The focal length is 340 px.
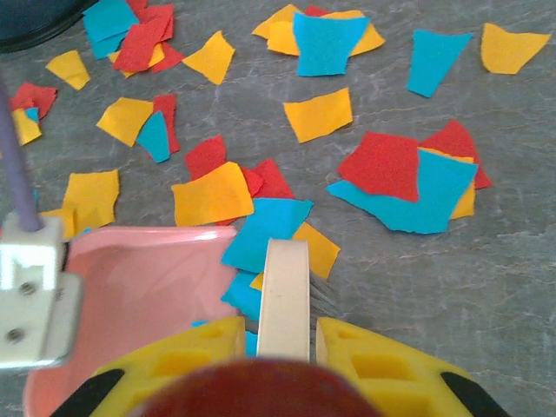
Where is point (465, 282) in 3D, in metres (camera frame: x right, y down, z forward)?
(0.125, 0.052, 0.229)

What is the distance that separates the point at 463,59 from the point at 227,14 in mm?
238

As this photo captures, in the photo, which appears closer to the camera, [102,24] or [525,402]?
[525,402]

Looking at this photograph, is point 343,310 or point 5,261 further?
point 343,310

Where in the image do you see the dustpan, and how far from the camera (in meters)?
[139,295], 0.264 meters

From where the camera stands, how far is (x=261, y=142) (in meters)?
0.298

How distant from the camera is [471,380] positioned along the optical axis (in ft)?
0.202

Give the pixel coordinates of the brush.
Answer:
[285,295]

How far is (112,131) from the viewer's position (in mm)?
335

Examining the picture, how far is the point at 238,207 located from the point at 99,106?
199mm

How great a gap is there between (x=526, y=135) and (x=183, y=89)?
11.84 inches

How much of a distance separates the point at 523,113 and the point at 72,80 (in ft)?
1.435

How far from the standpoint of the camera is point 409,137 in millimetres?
272

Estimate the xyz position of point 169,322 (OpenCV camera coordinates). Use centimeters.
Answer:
(-8.5, 8.9, 25.6)

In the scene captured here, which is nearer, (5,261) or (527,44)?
(5,261)

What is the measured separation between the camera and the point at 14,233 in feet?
0.459

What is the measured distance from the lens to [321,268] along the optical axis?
0.250 metres

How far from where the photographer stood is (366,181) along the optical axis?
265 mm

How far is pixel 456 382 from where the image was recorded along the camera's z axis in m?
0.061
